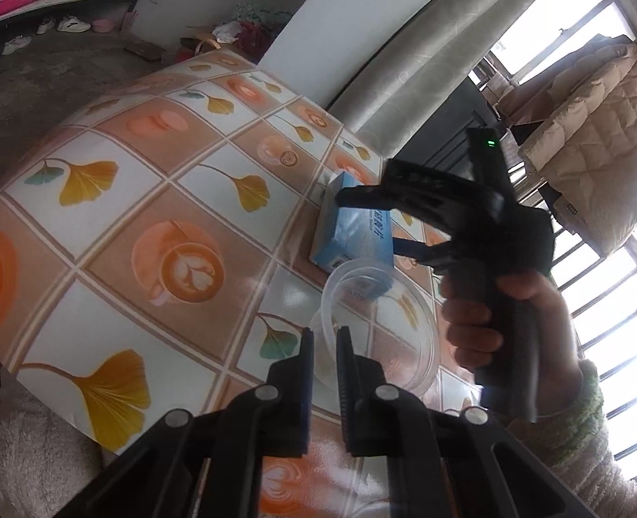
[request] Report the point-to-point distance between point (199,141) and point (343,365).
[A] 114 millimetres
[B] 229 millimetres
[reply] [B]
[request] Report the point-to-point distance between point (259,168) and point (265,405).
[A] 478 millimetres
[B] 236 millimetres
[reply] [B]
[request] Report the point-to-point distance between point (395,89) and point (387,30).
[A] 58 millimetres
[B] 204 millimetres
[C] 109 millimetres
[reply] [B]
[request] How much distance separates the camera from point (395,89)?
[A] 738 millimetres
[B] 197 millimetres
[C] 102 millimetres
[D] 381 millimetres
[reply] [A]
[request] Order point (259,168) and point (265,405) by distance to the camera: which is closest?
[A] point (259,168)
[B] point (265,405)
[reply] [B]
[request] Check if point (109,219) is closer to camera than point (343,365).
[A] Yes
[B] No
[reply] [B]
